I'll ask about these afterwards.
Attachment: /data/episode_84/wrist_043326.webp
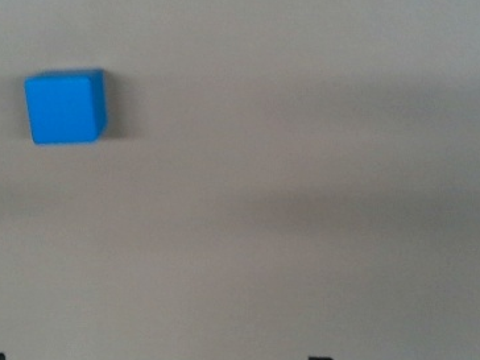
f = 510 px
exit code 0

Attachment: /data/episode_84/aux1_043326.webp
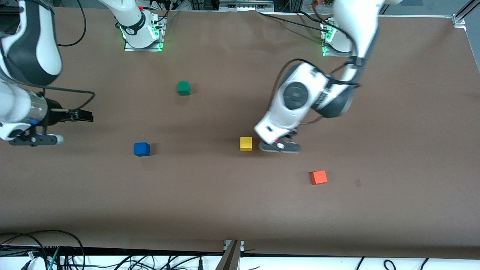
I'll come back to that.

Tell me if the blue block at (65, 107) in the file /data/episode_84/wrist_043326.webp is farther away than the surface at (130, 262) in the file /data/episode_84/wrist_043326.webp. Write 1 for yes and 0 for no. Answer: 0
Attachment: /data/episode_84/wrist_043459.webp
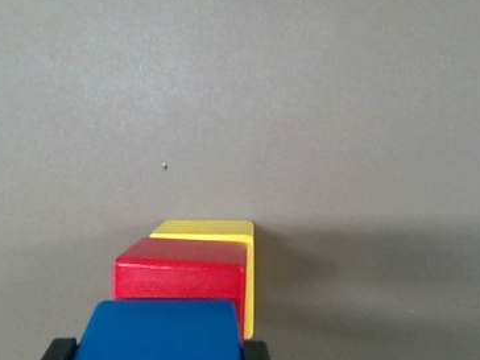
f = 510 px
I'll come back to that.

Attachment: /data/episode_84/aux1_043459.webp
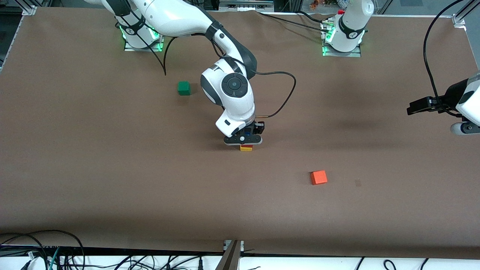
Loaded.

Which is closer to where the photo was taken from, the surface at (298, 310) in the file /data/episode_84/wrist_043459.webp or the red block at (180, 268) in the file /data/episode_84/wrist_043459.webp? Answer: The red block at (180, 268) in the file /data/episode_84/wrist_043459.webp
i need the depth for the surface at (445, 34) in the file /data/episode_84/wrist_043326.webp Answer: 417 mm
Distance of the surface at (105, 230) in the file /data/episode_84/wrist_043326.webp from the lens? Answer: 455 mm
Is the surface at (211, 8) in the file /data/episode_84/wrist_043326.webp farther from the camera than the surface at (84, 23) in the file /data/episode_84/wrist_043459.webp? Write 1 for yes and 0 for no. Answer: 1
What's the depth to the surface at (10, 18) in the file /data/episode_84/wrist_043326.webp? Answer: 385 mm
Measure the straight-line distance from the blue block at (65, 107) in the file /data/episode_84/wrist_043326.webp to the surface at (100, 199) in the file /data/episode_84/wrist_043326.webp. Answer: 108 mm
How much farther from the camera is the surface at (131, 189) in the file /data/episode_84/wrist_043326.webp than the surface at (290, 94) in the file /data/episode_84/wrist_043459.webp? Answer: 167 mm
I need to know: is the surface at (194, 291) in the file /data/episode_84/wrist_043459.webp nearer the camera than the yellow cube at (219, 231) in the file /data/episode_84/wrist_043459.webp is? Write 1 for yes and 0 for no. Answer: 1
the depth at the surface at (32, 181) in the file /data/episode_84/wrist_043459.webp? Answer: 281 mm
